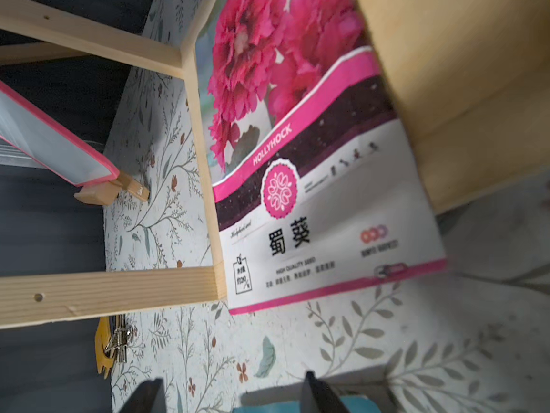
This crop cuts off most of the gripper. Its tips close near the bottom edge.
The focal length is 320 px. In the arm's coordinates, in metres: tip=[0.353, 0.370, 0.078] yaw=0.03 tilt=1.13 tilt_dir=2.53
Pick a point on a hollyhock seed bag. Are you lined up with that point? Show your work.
Hollyhock seed bag: at (312, 171)
Spot straight below the gripper: (378, 362)
Offset right in the image ≈ -0.008 m
Offset up in the image ≈ 0.070 m
Image right, in the arm's axes = (cos(yaw), sin(yaw)) = (cos(0.03), sin(0.03)) = (1.000, 0.030)
Image up, in the arm's axes = (-sin(yaw), cos(yaw)) = (-0.030, 1.000)
Move = offset right × image right + offset up × image up = -0.008 × (1.000, 0.030) + 0.070 × (-0.030, 1.000) = (-0.010, 0.070) m
Target = tip + move = (0.353, 0.370) + (-0.010, 0.070) = (0.343, 0.440) m
Distance to move = √((-0.010)² + 0.070²) = 0.071 m
Lined up (within 0.02 m)? 0.071 ≥ 0.02, so no
